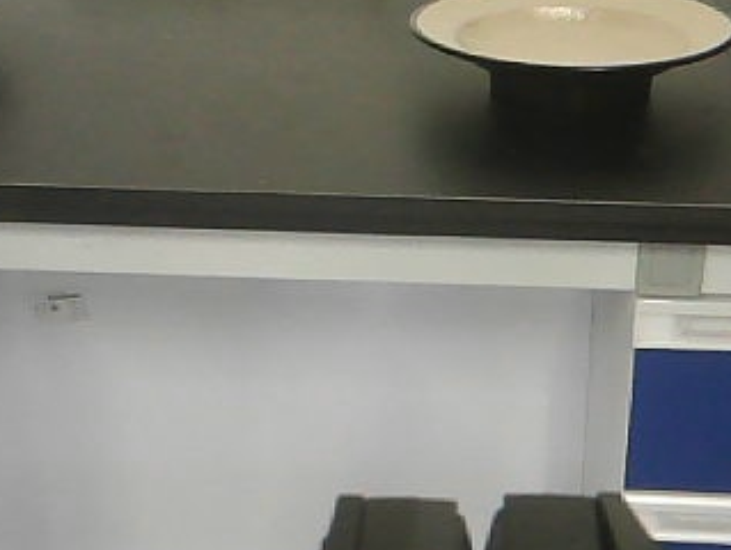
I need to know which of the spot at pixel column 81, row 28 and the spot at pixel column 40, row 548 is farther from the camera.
the spot at pixel column 40, row 548

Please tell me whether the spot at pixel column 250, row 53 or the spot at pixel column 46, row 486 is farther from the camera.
the spot at pixel column 46, row 486

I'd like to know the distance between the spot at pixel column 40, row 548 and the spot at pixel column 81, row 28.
approx. 62.3 centimetres

